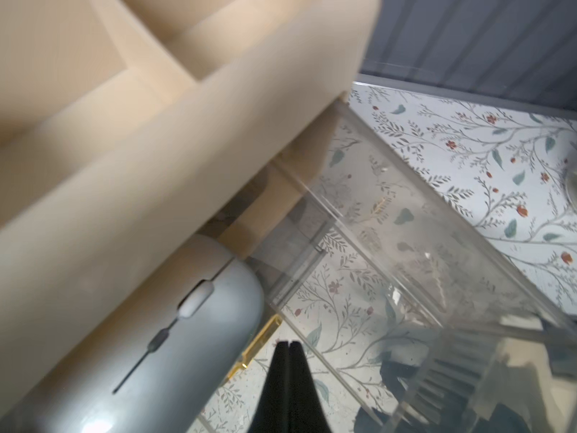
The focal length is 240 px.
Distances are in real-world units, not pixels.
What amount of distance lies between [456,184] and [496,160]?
80 mm

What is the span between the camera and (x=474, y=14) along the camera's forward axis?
323 millimetres

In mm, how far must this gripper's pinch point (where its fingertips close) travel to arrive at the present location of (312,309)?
190

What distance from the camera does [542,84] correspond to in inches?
15.63

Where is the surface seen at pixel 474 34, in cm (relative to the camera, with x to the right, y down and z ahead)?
(26.4, -24.2, 34.4)

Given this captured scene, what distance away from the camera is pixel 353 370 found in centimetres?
26.1

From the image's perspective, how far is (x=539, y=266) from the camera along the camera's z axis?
1.033 ft

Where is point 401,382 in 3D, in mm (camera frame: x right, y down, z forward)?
(120, 165, 258)

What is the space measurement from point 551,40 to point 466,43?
10.8 cm

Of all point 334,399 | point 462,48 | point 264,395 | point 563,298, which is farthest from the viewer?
point 462,48

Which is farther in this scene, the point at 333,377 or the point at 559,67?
the point at 559,67

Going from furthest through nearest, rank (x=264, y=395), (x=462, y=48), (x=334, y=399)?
(x=462, y=48)
(x=334, y=399)
(x=264, y=395)

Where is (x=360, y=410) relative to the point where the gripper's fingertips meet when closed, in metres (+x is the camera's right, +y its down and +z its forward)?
(0.075, 0.137, 0.155)

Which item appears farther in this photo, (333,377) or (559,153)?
(559,153)

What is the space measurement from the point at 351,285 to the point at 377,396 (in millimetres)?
107

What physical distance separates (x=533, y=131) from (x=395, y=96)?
8.84 inches

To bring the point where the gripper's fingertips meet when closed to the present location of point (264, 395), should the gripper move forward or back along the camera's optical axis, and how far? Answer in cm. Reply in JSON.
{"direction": "back", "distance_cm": 2.8}

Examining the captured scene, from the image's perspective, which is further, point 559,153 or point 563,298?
point 559,153

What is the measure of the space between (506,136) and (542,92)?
4.90 inches

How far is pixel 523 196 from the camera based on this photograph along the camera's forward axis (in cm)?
34.5

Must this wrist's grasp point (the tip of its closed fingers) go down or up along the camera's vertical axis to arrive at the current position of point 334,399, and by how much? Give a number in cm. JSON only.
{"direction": "down", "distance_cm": 12.7}

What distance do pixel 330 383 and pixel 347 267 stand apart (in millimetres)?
116

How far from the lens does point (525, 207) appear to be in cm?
34.0

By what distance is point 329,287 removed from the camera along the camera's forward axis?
287 millimetres

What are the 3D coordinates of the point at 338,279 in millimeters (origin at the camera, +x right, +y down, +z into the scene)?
(59, 70, 290)

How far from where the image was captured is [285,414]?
0.062m

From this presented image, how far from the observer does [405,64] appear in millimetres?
397
